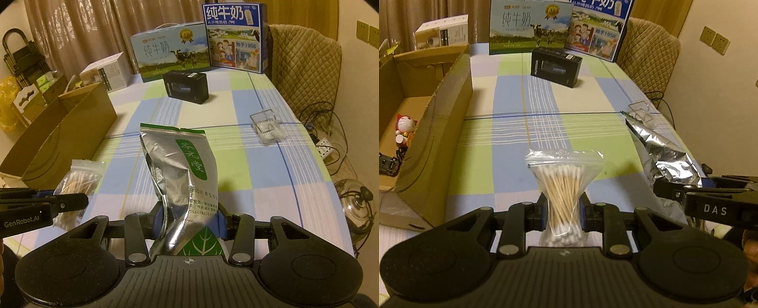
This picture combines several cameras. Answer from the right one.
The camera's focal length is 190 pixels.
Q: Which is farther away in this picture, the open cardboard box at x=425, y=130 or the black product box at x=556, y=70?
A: The black product box, by depth.
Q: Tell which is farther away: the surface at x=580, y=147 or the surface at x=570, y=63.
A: The surface at x=570, y=63 is the farther one.
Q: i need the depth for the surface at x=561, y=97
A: Estimated at 17.5 inches.
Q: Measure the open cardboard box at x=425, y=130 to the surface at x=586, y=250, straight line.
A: Roughly 8.0 inches.
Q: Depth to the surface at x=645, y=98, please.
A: That's 21.1 inches.
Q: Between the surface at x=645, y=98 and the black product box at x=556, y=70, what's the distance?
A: Looks like 11.3 inches.
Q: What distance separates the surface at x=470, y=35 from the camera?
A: Looks like 44.1 inches.
